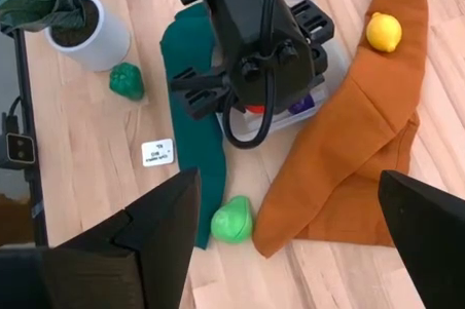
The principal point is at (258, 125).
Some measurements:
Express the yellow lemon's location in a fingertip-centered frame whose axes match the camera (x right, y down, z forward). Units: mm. (159, -148, 324)
